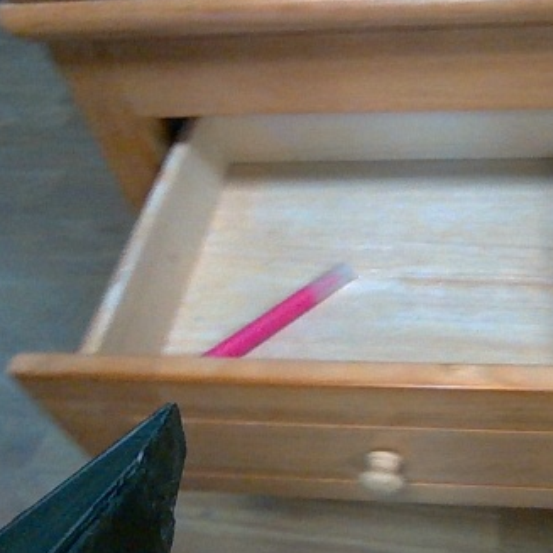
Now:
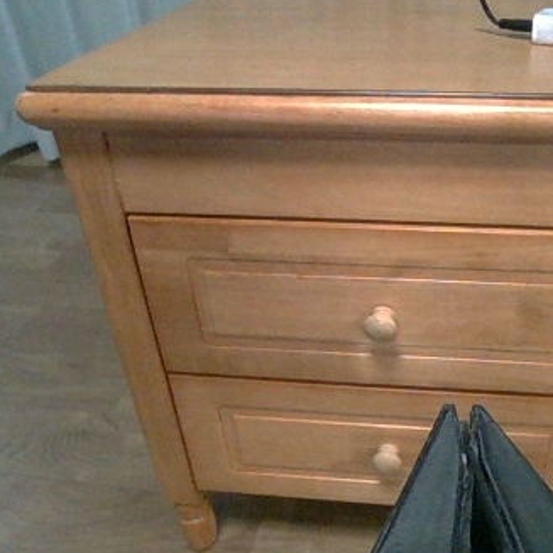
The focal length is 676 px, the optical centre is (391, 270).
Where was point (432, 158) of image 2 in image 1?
[451, 45]
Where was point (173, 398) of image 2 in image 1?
hidden
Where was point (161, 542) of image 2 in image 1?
hidden
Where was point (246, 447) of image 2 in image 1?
hidden
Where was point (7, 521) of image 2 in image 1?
hidden
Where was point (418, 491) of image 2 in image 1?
on the gripper
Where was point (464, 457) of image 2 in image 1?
on the gripper
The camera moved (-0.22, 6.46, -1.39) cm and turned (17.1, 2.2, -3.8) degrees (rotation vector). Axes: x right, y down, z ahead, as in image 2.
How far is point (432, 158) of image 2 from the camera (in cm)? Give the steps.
Same point in image 1: (451, 45)
Lens distortion: small
Without the rotation = (451, 45) rotated by (-17.1, -2.2, 3.8) degrees = (430, 258)
Shift in y = 258 - 158 = 100 px
Pixels from centre = 258 - 270 = -12 px
Depth = (focal length * move down - pixels from centre * move ahead) / shift = (676 * 6.46 - (-12) * (-1.39)) / 100 = (4366.96 - 16.68) / 100 = 4350.28 / 100 = 43.5 cm
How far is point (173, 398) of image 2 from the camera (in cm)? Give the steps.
Same point in image 1: hidden, so can't triangulate
Depth ≈ 57.5 cm
